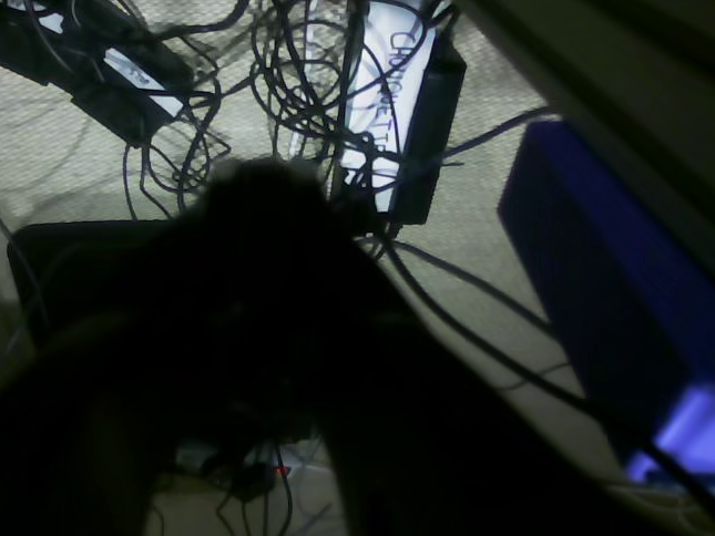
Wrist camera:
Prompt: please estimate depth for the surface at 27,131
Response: ~68.6 centimetres

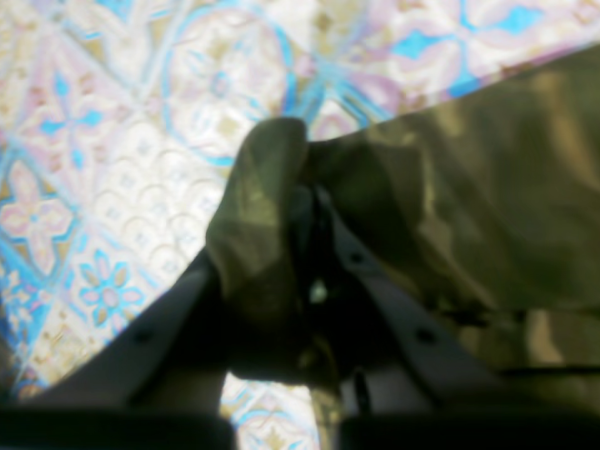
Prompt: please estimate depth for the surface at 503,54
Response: ~14.7 centimetres

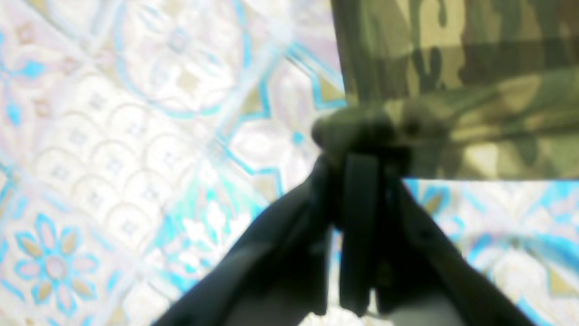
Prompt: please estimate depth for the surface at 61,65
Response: ~27.4 centimetres

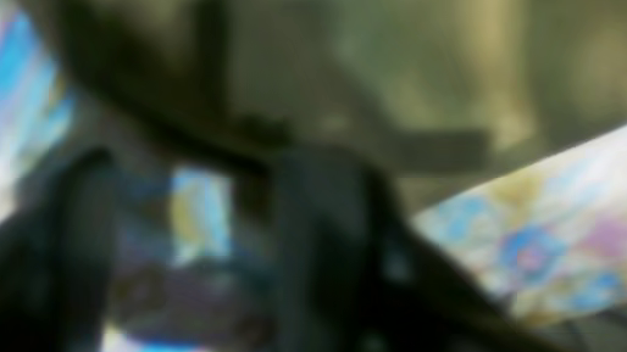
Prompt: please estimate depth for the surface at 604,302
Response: ~19.3 centimetres

